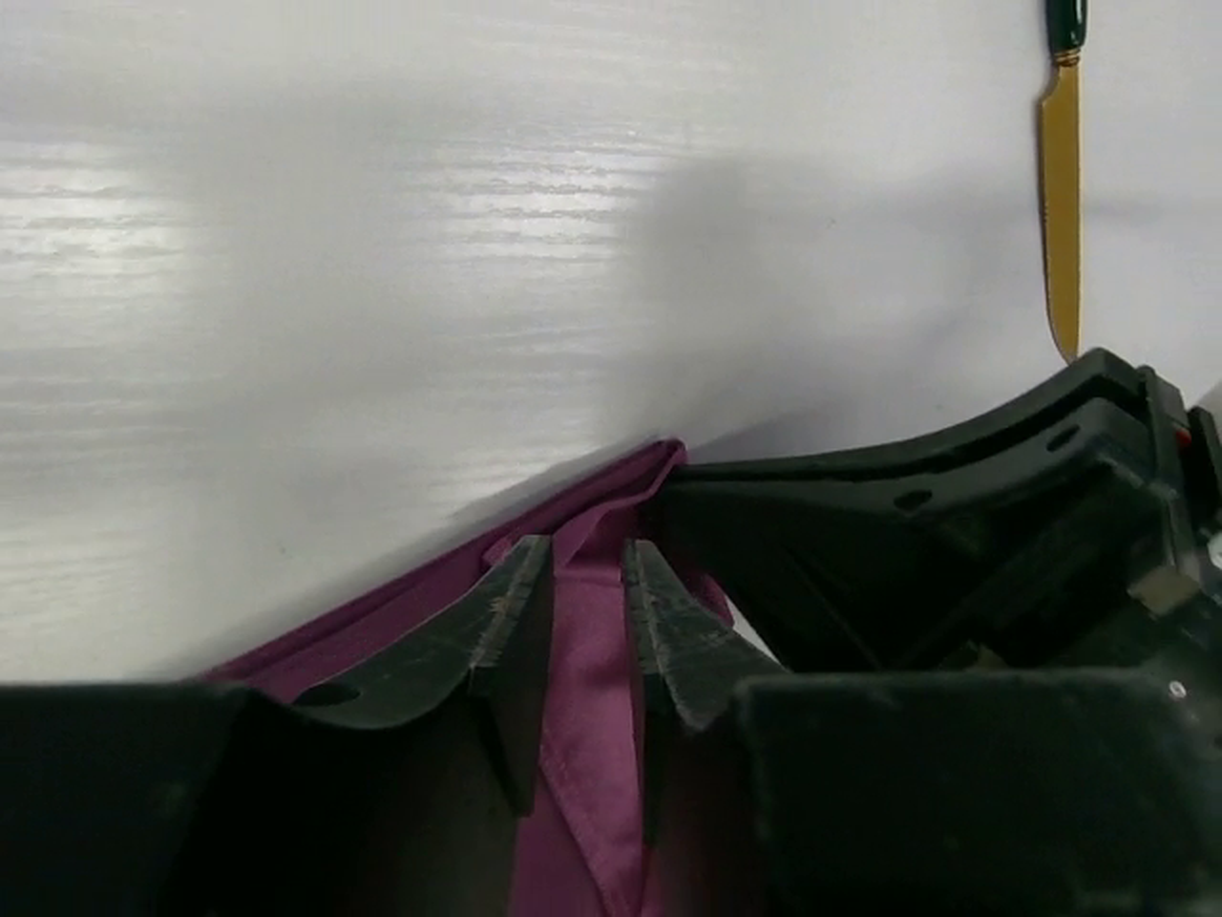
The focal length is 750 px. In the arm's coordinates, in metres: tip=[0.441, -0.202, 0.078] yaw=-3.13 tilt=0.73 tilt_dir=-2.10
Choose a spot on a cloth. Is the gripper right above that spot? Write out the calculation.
Cloth: at (583, 858)
Where the gripper would land: (493, 466)
Gap right in the image ≈ 0.018 m
Gap up in the image ≈ -0.133 m
Image right, in the arm's axes = (cos(yaw), sin(yaw)) = (cos(-3.13), sin(-3.13)) = (-1.000, -0.012)
Image up, in the arm's axes = (-sin(yaw), cos(yaw)) = (0.012, -1.000)
Move = gap right × image right + gap up × image up = 0.018 × (-1.000, -0.012) + (-0.133) × (0.012, -1.000) = (-0.020, 0.133) m
Target = tip + move = (0.441, -0.202) + (-0.020, 0.133) = (0.421, -0.069) m
Length of the move = √((-0.020)² + 0.133²) = 0.134 m
Lined up (within 0.02 m)? 0.134 ≥ 0.02, so no
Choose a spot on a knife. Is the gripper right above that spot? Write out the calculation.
Knife: at (1058, 249)
Where the gripper would land: (493, 466)
Gap right in the image ≈ 0.216 m
Gap up in the image ≈ 0.058 m
Image right, in the arm's axes = (cos(yaw), sin(yaw)) = (cos(-3.13), sin(-3.13)) = (-1.000, -0.012)
Image up, in the arm's axes = (-sin(yaw), cos(yaw)) = (0.012, -1.000)
Move = gap right × image right + gap up × image up = 0.216 × (-1.000, -0.012) + 0.058 × (0.012, -1.000) = (-0.215, -0.061) m
Target = tip + move = (0.441, -0.202) + (-0.215, -0.061) = (0.226, -0.263) m
Length of the move = √((-0.215)² + (-0.061)²) = 0.223 m
Lined up (within 0.02 m)? 0.223 ≥ 0.02, so no
